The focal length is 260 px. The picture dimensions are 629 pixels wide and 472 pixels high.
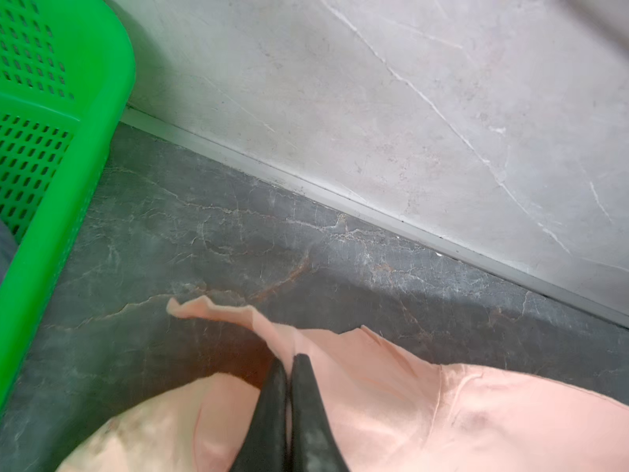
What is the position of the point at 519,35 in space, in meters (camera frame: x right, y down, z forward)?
(0.116, -0.107, 0.157)

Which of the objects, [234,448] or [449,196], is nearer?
[234,448]

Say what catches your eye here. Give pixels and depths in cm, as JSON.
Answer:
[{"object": "green basket", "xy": [97, 122], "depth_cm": 12.6}, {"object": "back wall", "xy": [403, 103], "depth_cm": 20.4}]

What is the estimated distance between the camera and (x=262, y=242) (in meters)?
0.254

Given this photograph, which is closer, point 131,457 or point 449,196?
point 131,457

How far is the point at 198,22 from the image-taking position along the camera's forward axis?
0.167 metres

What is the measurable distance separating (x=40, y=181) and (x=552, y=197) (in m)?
0.452

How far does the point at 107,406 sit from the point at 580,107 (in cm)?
37.5

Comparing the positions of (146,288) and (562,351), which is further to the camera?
(562,351)

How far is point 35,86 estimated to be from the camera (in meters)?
0.181

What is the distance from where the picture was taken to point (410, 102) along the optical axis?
203mm

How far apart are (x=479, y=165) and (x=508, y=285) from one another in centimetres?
21.9

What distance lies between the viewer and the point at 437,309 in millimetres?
326

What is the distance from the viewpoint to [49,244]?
107 millimetres

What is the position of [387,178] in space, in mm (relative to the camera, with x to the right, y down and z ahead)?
(77, -58, 288)

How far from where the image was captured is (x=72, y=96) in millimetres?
187

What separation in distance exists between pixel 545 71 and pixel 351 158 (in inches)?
5.66

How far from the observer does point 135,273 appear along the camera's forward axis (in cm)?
20.1
